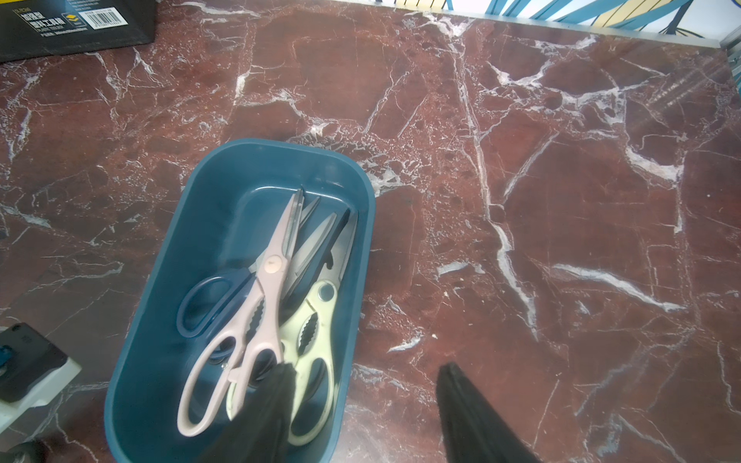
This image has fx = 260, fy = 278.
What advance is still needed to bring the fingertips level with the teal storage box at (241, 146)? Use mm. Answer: Approx. 183 millimeters.
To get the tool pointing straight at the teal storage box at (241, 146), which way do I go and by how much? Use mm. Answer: 116 millimeters left and 44 millimeters up.
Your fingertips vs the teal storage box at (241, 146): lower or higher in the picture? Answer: Lower.
